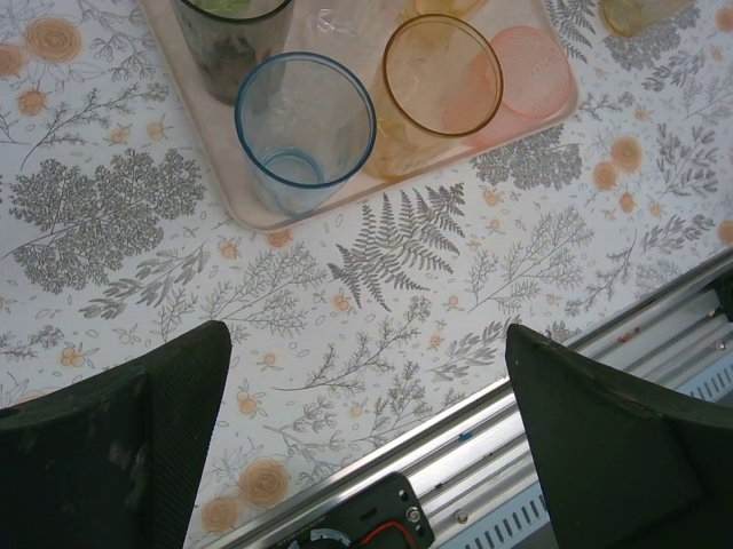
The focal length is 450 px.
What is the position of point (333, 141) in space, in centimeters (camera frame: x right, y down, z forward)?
(-2.2, -10.3, 34.4)

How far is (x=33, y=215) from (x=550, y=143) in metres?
0.480

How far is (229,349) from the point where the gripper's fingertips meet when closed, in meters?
0.046

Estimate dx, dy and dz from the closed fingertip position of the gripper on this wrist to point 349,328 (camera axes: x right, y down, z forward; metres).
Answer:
(-0.012, 0.029, 0.253)

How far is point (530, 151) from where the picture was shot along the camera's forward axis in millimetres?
462

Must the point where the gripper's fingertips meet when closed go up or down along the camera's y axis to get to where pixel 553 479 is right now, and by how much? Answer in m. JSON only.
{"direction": "down", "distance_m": 0.032}

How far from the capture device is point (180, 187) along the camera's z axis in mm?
378

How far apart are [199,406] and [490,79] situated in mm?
277

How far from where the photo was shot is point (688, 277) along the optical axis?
0.497m

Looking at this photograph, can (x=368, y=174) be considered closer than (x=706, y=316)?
Yes

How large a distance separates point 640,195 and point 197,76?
47.0 centimetres

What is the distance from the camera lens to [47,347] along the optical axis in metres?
0.345

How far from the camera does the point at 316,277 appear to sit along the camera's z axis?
0.399 meters

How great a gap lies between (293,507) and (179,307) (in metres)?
0.195

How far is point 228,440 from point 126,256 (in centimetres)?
17.3

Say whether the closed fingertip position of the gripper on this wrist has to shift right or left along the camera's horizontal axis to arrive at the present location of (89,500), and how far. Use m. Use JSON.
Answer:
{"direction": "left", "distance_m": 0.047}

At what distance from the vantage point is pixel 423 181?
43.1 centimetres

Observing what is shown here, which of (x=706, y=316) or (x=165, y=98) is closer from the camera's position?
(x=165, y=98)

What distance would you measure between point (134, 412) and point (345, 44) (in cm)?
41.2

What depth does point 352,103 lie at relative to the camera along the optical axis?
285 mm

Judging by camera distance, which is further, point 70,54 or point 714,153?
point 714,153

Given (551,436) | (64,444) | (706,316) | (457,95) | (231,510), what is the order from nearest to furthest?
(64,444)
(551,436)
(457,95)
(231,510)
(706,316)

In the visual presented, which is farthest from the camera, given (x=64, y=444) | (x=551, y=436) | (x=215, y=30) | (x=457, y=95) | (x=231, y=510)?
(x=231, y=510)

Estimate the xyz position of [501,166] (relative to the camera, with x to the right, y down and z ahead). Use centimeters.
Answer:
(14.0, -11.0, 45.2)

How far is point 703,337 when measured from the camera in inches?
19.49

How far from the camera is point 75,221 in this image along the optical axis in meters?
0.357

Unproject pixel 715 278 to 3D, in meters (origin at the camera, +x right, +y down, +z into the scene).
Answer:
(0.403, 0.004, 0.506)
